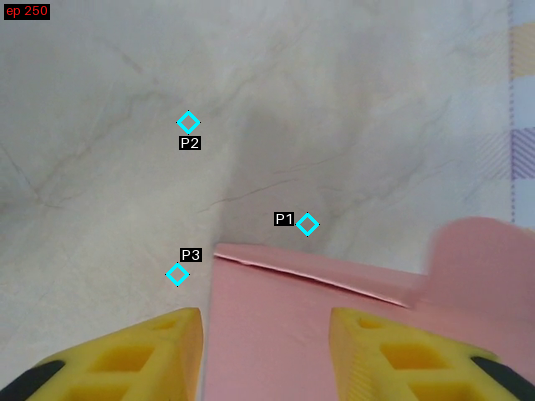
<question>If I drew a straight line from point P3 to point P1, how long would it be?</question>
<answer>Roughly 9.4 cm.</answer>
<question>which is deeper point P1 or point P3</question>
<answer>Point P1.</answer>
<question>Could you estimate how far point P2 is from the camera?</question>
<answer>Roughly 16.0 cm.</answer>
